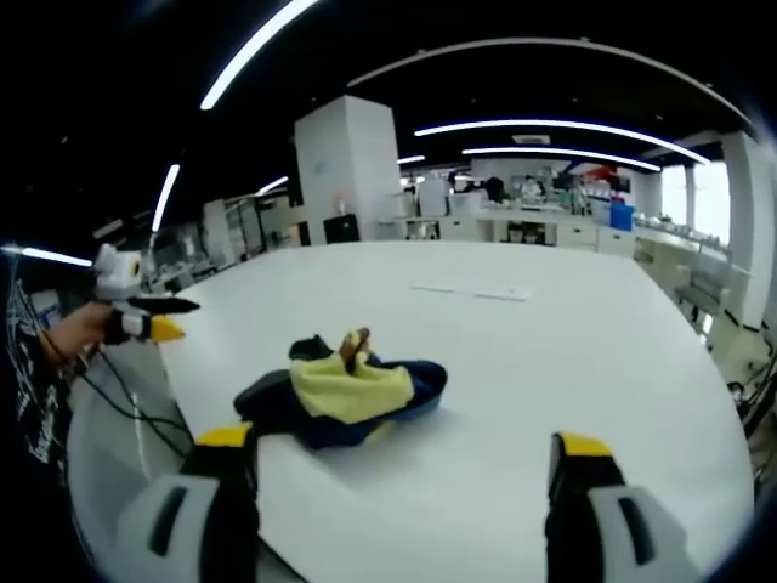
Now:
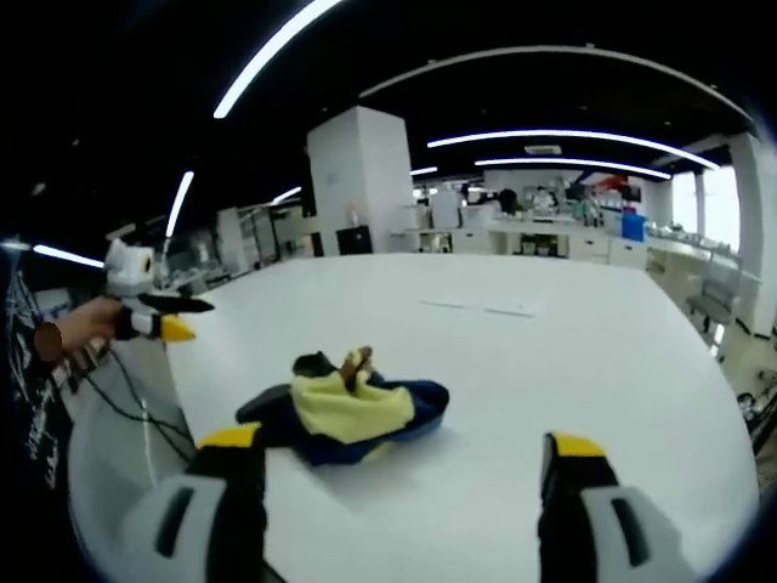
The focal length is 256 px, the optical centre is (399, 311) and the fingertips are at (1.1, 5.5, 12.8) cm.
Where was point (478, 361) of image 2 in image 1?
[472, 343]
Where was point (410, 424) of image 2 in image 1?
[411, 403]
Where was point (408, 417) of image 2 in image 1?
[408, 396]
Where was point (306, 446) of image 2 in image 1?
[306, 430]
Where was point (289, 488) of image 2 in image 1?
[291, 473]
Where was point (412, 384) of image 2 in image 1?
[410, 364]
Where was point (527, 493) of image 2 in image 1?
[530, 481]
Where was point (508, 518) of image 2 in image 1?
[511, 503]
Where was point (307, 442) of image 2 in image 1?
[308, 426]
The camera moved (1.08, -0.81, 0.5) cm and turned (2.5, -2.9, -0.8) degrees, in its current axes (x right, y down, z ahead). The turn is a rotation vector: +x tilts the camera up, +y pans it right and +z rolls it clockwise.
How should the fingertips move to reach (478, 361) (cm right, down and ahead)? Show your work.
In image 1: (472, 343)
Lens distortion: small
Corrected for the turn = (472, 343) rotated by (-2.5, 2.9, 0.8) degrees = (486, 356)
Disparity in x = 486 - 478 = 8 px, too small to triangulate
Depth ≈ 37.2 cm
Right of the camera ≈ 12.2 cm
Down from the camera ≈ 7.6 cm
Offset = (right, down, depth) - fingertips = (12.2, 7.6, 37.2) - (1.1, 5.5, 12.8) = (11.1, 2.1, 24.4) cm
If I closed now, would that point be between the fingertips? no
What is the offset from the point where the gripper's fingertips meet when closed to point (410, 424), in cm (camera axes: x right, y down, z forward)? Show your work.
In image 1: (411, 403)
Lens distortion: too large to triangulate
Depth ≈ 24.3 cm
Right of the camera ≈ 1.2 cm
Down from the camera ≈ 11.5 cm
Offset = (right, down, depth) - fingertips = (1.2, 11.5, 24.3) - (1.1, 5.5, 12.8) = (0.1, 6.0, 11.5) cm
If I closed now, would that point be between the fingertips? no
